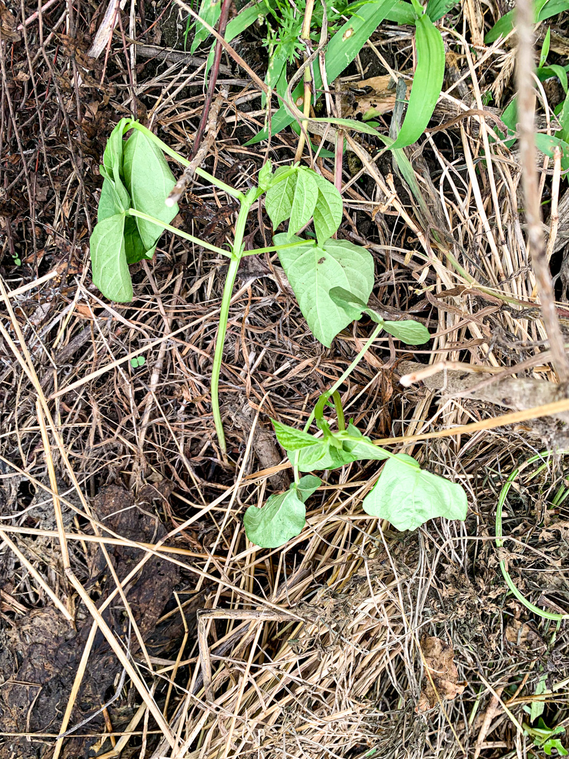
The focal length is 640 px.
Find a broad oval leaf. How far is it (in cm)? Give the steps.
Position in the image: (422, 82)
Edge pixels: (410, 144), (430, 19)
Size in pixels = sqrt((430 - 410)^2 + (144 - 19)^2) = 127 px
Real size ≈ 6.3 cm
Depth = focal length * real size / size in pixels = 640 * 6.3 / 127 = 31.7 cm
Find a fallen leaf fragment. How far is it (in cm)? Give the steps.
Position in the image: (439, 674)
Edge pixels: (435, 705), (439, 637)
Size in pixels = sqrt((439 - 435)^2 + (705 - 637)^2) = 68 px
Real size ≈ 4.1 cm
Depth = focal length * real size / size in pixels = 640 * 4.1 / 68 = 38.6 cm
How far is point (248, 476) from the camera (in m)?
0.385
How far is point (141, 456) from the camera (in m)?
0.388
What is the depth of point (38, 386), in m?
0.375
